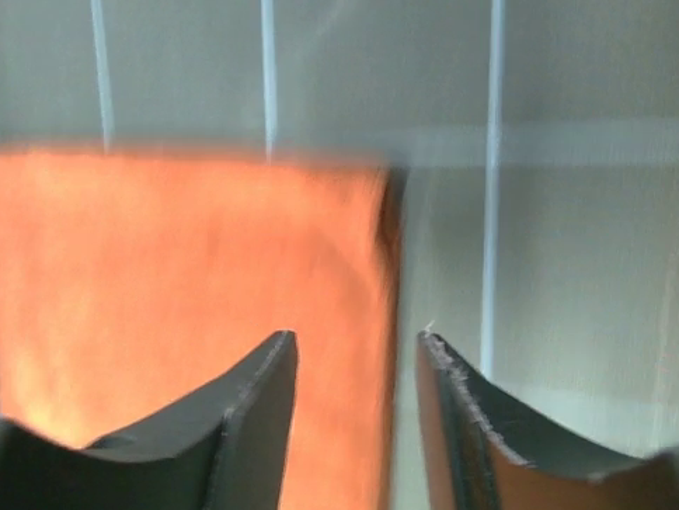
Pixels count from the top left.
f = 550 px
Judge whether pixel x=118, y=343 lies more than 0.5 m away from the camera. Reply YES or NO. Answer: NO
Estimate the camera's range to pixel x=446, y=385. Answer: About 0.103 m from the camera.
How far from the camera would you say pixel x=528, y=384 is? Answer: It's about 0.221 m away.
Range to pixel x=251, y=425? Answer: Estimated at 0.088 m.
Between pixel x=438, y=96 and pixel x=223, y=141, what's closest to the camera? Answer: Pixel x=438, y=96 is nearer the lens.
